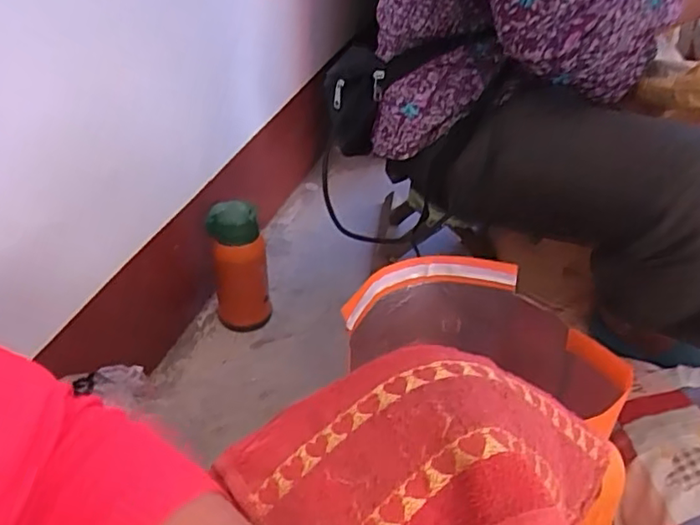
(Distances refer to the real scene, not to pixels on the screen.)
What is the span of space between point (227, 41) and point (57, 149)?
475mm

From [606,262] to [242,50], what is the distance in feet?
2.57

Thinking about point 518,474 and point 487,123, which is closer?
point 518,474

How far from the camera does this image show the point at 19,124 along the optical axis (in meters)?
0.72

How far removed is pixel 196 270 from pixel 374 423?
2.199 ft

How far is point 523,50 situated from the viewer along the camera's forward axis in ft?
1.87

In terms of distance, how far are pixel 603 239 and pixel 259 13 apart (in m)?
0.68

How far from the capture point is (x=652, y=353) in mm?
839

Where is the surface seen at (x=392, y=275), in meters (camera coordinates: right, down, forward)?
(0.042, 0.013, 0.603)

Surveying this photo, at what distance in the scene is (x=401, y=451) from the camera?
30.0 centimetres

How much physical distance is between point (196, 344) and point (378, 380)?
2.116ft

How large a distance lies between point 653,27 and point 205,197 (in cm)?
57.9

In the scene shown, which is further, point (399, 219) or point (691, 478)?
point (399, 219)

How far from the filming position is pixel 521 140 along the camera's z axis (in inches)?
25.81

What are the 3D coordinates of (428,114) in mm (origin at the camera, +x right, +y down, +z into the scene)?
(92, -173, 720)

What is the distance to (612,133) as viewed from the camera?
1.863ft

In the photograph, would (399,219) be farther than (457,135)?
Yes

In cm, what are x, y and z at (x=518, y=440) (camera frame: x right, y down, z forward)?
(8.5, 9.0, 31.0)

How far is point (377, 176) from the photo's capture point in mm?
1187

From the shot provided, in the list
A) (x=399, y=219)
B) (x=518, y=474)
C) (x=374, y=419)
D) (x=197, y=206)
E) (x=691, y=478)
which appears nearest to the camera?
(x=518, y=474)

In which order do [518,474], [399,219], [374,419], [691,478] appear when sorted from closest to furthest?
[518,474] < [374,419] < [691,478] < [399,219]

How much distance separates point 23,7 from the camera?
2.109 feet

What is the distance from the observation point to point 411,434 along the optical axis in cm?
30.1
